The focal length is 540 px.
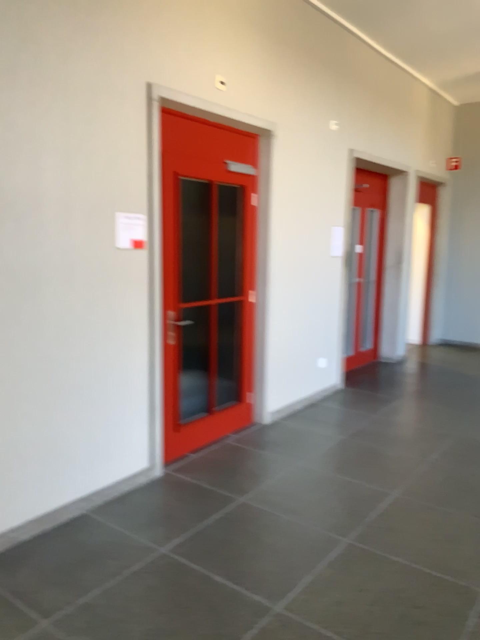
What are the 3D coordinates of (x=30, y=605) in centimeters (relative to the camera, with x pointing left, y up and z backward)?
(89, -125, -231)

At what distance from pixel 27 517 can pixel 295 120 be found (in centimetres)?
355

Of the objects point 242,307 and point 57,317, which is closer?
point 57,317

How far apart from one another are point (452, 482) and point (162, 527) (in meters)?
1.89

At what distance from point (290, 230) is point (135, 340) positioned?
73.0 inches

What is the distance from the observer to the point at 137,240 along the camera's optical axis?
327cm

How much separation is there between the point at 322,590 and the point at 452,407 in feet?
9.91

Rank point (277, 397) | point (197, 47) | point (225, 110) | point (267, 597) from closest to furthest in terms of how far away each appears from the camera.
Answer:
point (267, 597) → point (197, 47) → point (225, 110) → point (277, 397)

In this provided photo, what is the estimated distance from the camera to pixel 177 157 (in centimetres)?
358

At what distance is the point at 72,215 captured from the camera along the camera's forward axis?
2881mm

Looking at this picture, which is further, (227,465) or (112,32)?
(227,465)

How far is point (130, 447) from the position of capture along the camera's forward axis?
339cm

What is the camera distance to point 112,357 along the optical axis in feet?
10.5

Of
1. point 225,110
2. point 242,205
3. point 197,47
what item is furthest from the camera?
point 242,205

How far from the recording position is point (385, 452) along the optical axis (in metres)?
4.00

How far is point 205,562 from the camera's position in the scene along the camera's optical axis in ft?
8.61

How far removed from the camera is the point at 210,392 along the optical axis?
434 centimetres

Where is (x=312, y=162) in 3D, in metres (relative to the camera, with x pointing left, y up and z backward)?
(-0.66, 1.35, -4.83)

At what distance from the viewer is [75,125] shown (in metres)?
2.83

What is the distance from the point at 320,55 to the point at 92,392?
11.8 ft

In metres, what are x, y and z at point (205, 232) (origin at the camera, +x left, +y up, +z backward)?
(0.26, 0.62, -4.18)

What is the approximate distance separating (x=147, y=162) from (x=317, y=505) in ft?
7.58

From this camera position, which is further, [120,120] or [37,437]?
[120,120]
